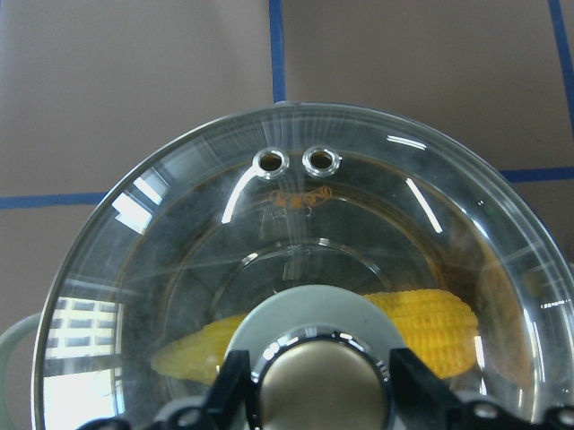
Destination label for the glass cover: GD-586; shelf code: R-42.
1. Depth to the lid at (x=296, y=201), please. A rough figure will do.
22 cm
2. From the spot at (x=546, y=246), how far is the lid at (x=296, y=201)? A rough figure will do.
12 cm
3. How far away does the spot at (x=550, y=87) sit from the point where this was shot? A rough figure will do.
34 cm
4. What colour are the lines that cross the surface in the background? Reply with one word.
Blue
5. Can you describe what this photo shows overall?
A clear, round glass lid with a metal rim is seen from above, covering a long yellow item that looks like an ear of corn. It rests on a brownish-grey surface marked with blue lines. A gripper reaches in from the bottom of the photo, over the middle of the lid.
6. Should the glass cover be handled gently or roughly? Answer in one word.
Gently
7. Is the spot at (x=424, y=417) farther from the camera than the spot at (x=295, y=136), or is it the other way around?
The spot at (x=295, y=136)
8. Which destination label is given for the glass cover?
The destination label for the glass cover is GD-586.
